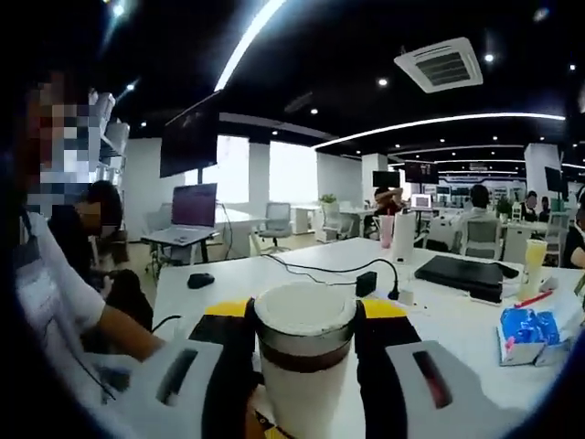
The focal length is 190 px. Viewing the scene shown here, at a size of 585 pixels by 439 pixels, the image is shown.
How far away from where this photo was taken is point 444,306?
0.36m

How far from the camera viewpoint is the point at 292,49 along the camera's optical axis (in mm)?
1815

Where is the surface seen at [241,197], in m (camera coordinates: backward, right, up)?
(-4.706, -1.562, 0.381)

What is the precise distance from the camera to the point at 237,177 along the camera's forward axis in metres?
4.62

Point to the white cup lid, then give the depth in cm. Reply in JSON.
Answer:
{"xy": [305, 309], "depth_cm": 9.1}

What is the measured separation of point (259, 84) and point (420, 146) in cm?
459.0

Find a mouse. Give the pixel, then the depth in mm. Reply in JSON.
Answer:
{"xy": [199, 280], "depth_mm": 526}

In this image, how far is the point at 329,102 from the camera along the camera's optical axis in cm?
330.7

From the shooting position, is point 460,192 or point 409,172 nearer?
point 409,172

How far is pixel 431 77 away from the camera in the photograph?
1.53 metres

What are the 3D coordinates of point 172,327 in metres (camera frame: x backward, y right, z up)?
(-0.295, -0.291, -0.257)

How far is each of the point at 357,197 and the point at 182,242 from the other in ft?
21.34

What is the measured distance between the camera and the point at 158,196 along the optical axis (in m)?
3.52

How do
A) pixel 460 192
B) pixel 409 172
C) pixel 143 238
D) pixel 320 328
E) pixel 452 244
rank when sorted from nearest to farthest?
pixel 320 328
pixel 143 238
pixel 452 244
pixel 409 172
pixel 460 192

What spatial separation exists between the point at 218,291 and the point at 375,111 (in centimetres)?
408.8

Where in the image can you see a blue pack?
(523,325)

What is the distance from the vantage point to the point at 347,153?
620.8cm

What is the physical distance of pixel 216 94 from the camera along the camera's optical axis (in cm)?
70.2

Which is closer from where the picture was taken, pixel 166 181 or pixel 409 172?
pixel 409 172

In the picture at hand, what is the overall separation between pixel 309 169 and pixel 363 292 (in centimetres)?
564.9

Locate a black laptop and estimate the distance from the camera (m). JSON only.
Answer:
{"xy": [462, 273], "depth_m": 0.472}
